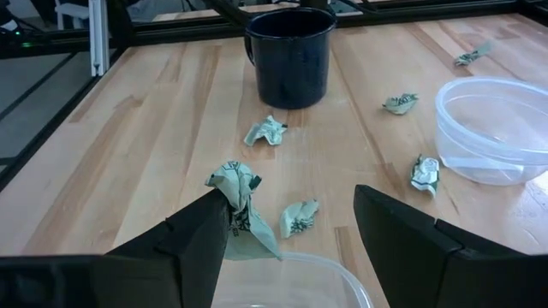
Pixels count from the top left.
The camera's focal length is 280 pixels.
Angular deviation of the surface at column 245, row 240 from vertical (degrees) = 13
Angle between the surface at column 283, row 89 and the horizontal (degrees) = 89
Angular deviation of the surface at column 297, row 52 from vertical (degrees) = 5
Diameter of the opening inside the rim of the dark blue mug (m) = 0.085
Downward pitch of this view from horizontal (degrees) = 44
